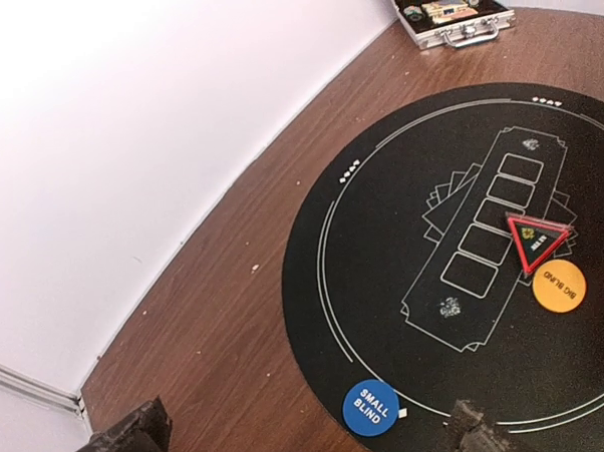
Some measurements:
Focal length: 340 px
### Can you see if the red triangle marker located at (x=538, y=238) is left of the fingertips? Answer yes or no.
no

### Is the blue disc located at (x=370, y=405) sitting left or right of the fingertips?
It's right for the blue disc located at (x=370, y=405).

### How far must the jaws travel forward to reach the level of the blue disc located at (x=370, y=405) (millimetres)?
120 millimetres along the approach axis.

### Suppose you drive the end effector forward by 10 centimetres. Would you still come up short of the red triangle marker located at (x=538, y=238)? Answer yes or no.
yes

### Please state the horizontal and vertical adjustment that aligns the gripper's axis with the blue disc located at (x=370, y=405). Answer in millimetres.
Shift 54 millimetres to the right and 138 millimetres down.

